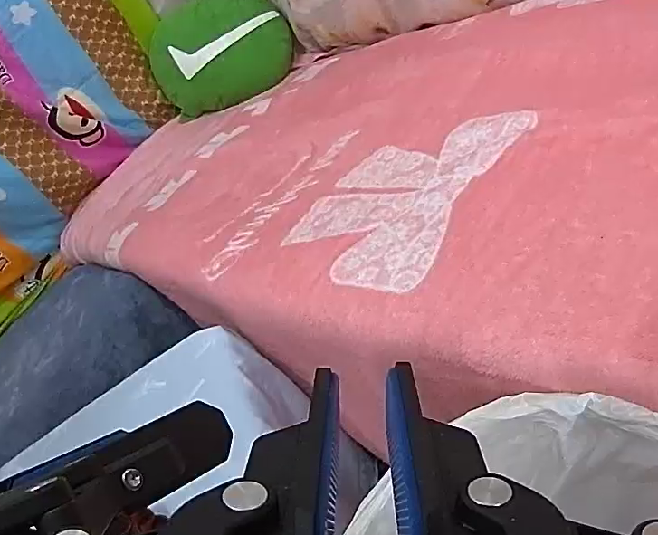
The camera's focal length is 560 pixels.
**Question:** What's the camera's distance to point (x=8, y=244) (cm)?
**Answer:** Depth: 108.1 centimetres.

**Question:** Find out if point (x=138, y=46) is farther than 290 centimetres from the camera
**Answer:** Nope

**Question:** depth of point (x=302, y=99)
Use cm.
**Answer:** Roughly 99.9 centimetres.

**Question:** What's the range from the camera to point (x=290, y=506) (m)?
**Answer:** I'd estimate 0.083 metres.

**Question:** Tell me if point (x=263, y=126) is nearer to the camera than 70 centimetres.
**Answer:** Nope

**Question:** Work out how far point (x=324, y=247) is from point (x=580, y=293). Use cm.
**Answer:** ~27.4 centimetres

